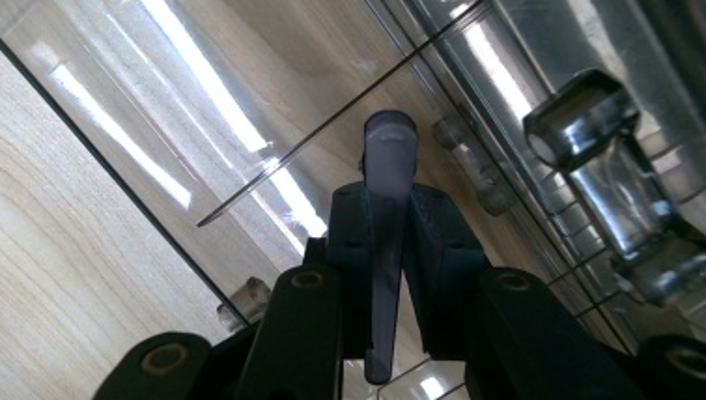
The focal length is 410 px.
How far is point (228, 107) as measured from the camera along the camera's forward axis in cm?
14.2

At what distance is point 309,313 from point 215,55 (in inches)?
4.30

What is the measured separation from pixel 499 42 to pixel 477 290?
0.101m

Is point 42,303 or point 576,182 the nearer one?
point 576,182

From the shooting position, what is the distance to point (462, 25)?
13.7 centimetres

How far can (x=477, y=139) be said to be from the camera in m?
0.144

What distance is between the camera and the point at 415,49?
0.454 feet

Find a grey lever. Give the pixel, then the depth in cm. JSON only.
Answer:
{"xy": [385, 212], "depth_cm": 9.2}

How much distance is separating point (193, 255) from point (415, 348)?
92 millimetres

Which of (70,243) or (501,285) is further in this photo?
(70,243)

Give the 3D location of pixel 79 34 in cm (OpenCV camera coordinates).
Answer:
(-9.3, -5.6, 13.8)

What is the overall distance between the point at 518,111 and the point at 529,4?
1.39 inches

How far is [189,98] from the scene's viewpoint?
0.141 metres

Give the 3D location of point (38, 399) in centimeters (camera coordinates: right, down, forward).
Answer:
(-12.7, 8.0, 16.2)

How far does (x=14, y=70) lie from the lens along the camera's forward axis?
140 millimetres

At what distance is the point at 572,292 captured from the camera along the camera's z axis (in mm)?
153

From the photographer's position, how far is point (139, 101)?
0.465 ft

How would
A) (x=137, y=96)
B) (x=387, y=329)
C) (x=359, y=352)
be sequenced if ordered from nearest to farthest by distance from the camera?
(x=359, y=352) → (x=387, y=329) → (x=137, y=96)
